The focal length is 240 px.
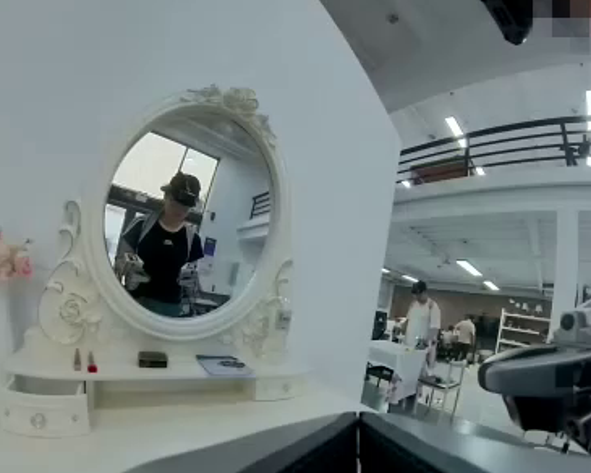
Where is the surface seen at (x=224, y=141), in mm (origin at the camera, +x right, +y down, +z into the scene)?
(-216, -285, 757)

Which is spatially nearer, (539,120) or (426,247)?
(539,120)

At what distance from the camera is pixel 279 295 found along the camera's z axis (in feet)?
2.550

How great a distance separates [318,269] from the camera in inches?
36.45

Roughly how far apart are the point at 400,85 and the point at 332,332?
4926 mm

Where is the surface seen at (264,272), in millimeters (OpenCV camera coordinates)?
(-95, 108, 754)

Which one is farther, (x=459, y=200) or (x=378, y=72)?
(x=378, y=72)

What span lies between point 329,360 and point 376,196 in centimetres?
80.6

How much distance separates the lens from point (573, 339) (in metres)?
0.124

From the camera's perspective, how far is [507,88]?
308.0cm

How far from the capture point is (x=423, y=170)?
3.312 m

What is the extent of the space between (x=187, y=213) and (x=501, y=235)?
3.777 meters

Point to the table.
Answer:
[130, 457]

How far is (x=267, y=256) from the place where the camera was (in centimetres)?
77.2

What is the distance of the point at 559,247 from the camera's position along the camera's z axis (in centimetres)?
150.6

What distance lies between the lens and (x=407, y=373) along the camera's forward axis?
2045 mm

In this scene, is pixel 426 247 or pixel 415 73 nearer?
pixel 426 247

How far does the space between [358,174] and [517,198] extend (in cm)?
224.1
